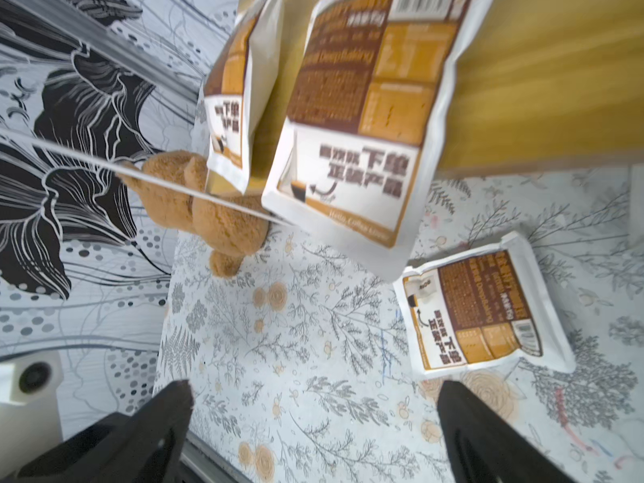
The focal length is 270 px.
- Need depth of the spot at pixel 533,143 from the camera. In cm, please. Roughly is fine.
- Roughly 10 cm.
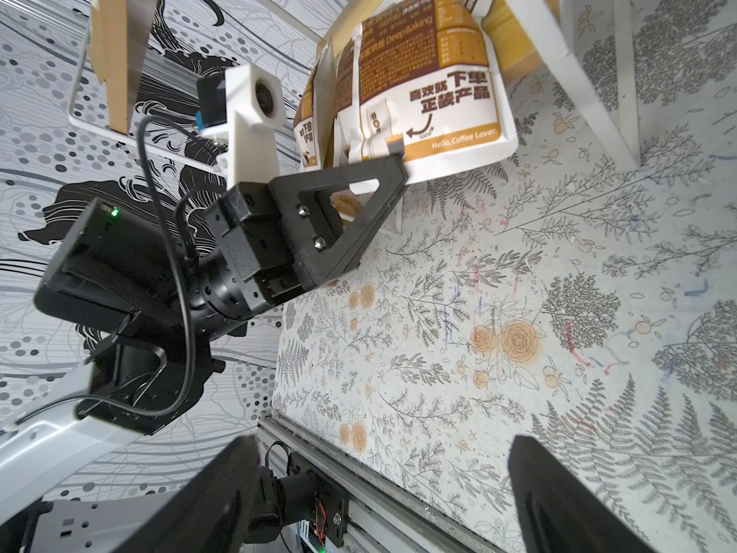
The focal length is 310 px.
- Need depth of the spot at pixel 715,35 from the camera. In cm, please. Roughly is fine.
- Roughly 22 cm.
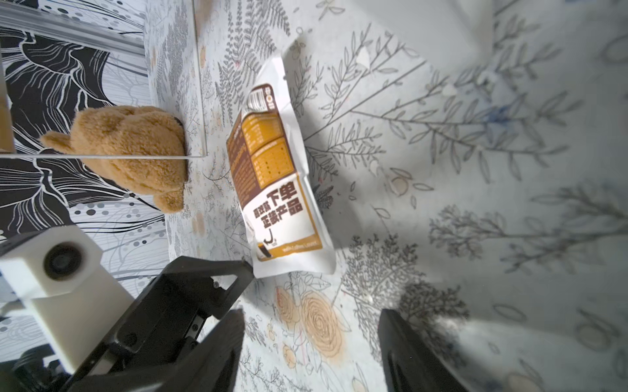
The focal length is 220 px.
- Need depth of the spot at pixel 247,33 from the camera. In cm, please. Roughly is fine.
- Roughly 18 cm.
